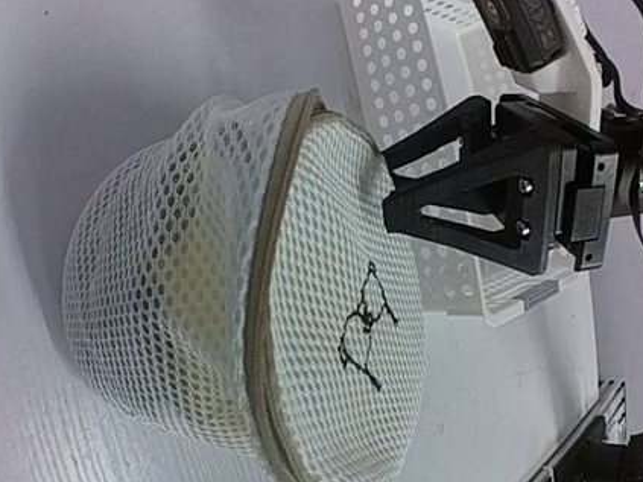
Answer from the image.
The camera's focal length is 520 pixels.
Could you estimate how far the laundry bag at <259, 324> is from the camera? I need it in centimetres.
Roughly 14.5 centimetres.
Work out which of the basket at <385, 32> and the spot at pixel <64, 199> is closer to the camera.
The spot at pixel <64, 199> sits closer.
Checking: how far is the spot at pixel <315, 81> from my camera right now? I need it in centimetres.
That's 37.6 centimetres.
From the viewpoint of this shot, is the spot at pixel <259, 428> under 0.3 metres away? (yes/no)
Yes.
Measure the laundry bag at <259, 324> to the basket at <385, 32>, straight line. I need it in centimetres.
Somewhere around 29.3 centimetres.
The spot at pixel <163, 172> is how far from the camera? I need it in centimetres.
About 17.5 centimetres.
